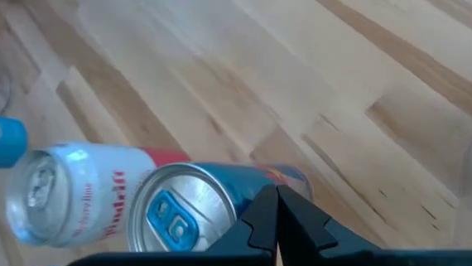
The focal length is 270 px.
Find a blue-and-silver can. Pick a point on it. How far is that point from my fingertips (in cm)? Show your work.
Where the fingertips would meet: pixel (280, 195), depth ≈ 10.9 cm
Blue-and-silver can: pixel (4, 129), depth ≈ 32.3 cm
Ahead = object depth - fingertip depth = 32.3 - 10.9 = 21.4 cm
Right of the fingertips ≈ -31.4 cm
Down from the fingertips ≈ -4.3 cm
Straight-line distance = sqrt(ahead^2 + right^2 + down^2) = sqrt(21.4^2 + (-31.4)^2 + (-4.3)^2) = 38.2 cm
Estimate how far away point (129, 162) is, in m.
0.18
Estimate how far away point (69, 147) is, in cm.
16.1
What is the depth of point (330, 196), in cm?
20.9
